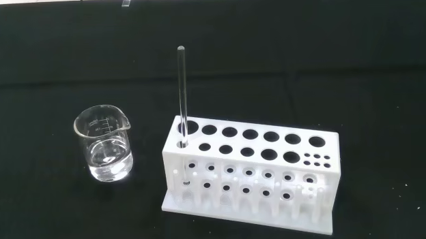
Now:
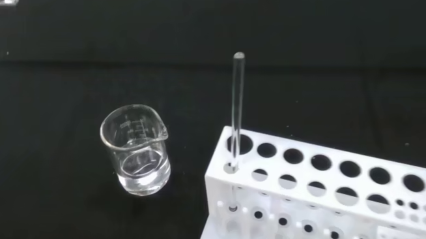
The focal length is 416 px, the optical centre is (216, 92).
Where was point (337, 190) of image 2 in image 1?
[262, 151]
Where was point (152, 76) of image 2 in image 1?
[111, 89]
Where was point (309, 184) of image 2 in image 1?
[242, 150]
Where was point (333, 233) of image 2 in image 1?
[265, 192]
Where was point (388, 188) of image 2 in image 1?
[298, 147]
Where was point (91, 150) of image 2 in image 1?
[62, 151]
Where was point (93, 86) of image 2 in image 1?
[60, 101]
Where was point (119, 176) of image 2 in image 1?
[91, 166]
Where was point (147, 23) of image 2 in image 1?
[103, 47]
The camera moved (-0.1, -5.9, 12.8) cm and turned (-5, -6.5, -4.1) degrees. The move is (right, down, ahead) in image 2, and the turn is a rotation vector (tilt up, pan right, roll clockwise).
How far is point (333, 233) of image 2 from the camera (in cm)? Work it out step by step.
In image 1: (265, 192)
Lens distortion: small
Without the rotation = (265, 192) rotated by (5, 6.5, 4.1) degrees = (306, 161)
Parallax in y = 161 - 233 = -72 px
Pixels from centre = 161 - 92 = 69 px
Depth = (focal length * move down - pixels from centre * move ahead) / parallax = (416 * (-5.9) - 69 * 12.8) / (-72) = (-2454.4 - 883.2) / (-72) = -3337.6 / (-72) = 46.4 cm
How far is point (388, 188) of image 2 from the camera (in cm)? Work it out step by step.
In image 1: (298, 147)
Lens distortion: small
Without the rotation = (298, 147) rotated by (5, 6.5, 4.1) degrees = (344, 119)
Parallax in y = 119 - 188 = -69 px
Pixels from centre = 119 - 92 = 27 px
Depth = (focal length * move down - pixels from centre * move ahead) / parallax = (416 * (-5.9) - 27 * 12.8) / (-69) = (-2454.4 - 345.6) / (-69) = -2800 / (-69) = 40.6 cm
